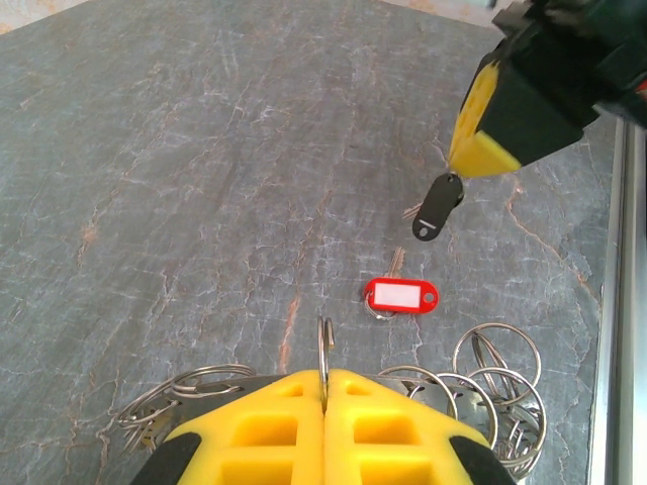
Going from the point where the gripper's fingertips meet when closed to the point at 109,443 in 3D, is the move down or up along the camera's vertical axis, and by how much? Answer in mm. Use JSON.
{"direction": "down", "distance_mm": 73}

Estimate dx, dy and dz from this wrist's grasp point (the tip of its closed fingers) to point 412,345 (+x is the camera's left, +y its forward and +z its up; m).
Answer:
(-0.060, 0.162, -0.031)

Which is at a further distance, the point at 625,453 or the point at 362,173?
the point at 362,173

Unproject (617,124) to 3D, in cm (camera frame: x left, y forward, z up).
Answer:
(-32.5, 42.9, 12.9)

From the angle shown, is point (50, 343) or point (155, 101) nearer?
point (50, 343)

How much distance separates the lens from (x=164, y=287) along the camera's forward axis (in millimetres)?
274

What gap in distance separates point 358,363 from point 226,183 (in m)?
0.189

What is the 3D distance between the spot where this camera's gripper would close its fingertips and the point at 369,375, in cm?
15.4

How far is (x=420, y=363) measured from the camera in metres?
0.249

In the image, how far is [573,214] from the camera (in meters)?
0.338

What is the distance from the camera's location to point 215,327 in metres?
0.257

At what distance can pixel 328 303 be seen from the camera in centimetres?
27.3

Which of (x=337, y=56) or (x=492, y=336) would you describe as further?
(x=337, y=56)

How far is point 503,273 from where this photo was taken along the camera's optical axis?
0.295 m

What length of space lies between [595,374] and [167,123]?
408 millimetres

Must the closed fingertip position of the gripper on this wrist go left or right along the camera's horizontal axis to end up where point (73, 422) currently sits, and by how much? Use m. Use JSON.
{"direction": "left", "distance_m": 0.137}

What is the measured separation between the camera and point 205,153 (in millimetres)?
366

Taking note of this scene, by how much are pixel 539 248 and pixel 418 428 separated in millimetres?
294

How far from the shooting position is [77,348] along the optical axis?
244 mm

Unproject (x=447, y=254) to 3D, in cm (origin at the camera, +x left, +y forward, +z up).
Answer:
(-9.9, 30.4, -0.8)

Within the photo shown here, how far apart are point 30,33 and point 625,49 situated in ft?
2.034

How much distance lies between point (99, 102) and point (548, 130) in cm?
41.3

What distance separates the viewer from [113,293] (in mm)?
270

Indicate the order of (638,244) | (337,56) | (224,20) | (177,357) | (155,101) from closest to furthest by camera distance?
(177,357) → (638,244) → (155,101) → (337,56) → (224,20)

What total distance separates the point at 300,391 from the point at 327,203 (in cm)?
25.9

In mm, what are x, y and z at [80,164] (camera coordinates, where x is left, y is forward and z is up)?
(211, 349, 70)

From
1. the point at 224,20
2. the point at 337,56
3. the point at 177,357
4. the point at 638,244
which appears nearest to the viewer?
the point at 177,357
